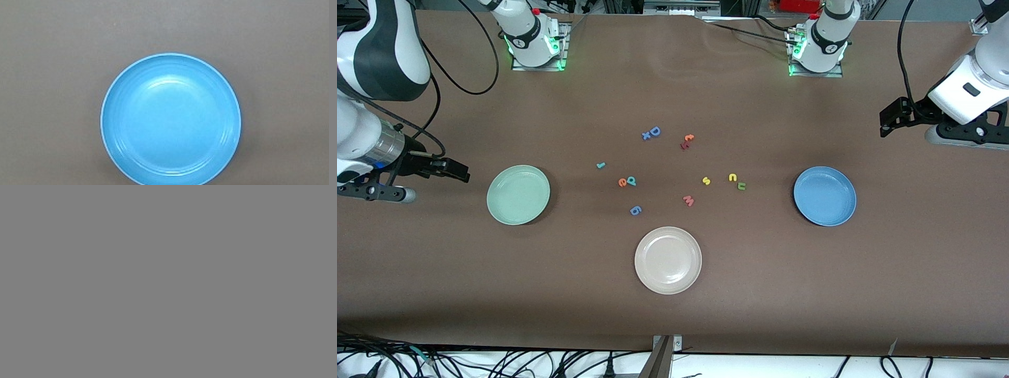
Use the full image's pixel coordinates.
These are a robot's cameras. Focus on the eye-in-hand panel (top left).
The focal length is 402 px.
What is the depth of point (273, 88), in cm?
57.8
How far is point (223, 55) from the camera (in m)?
0.57
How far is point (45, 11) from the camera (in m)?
0.57
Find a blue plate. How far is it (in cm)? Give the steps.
Position in the image: (171, 123)
Opposite edges: (100, 122), (241, 122)
Apparent size = 241 - 100 = 141 px
Physical size ~ 19.8 cm
Depth = focal length * physical size / apparent size = 402 * 19.8 / 141 = 56.5 cm
